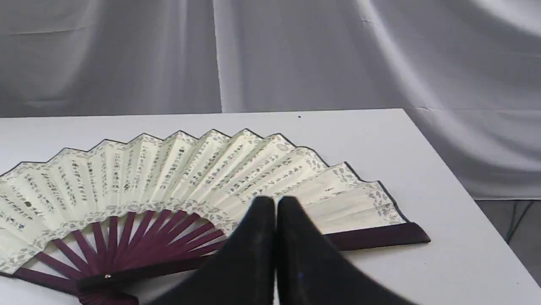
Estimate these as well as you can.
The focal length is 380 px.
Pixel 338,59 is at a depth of 1.38 metres.
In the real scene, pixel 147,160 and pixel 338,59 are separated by 0.98 metres, point to point.
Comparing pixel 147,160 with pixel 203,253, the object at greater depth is pixel 147,160.
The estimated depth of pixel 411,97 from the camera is 1.47 metres.
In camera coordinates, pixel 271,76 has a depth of 1.39 metres.
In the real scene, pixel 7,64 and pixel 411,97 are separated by 1.50 metres, point to point.
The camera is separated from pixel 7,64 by 1.40 metres.
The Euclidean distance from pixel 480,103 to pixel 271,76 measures 0.84 metres.
